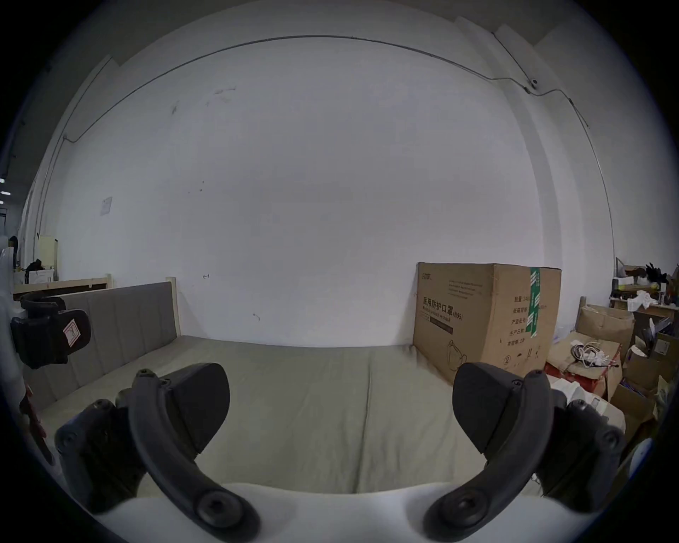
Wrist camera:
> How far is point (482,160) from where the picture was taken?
Roughly 43.9 in from the viewpoint.
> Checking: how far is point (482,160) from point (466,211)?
Somewhere around 20.1 in.
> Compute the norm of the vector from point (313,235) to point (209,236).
Around 25.8 in.
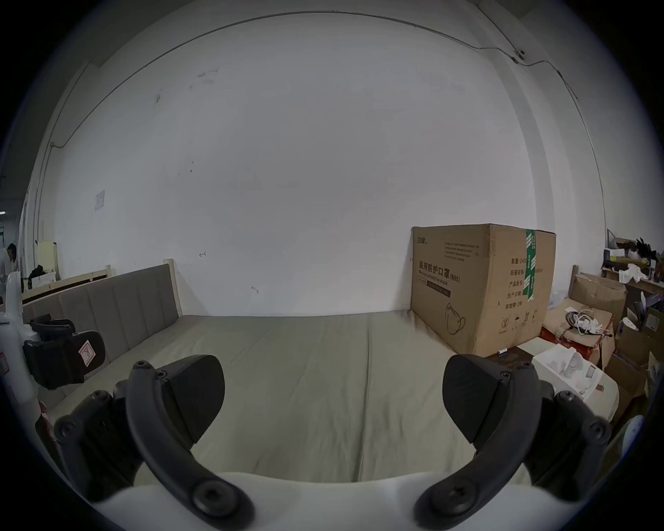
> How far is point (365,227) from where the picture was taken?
Roughly 42.3 in from the viewpoint.
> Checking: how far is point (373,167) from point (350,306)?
Somewhere around 32.5 in.
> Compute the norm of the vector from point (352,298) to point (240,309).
Around 27.2 in.
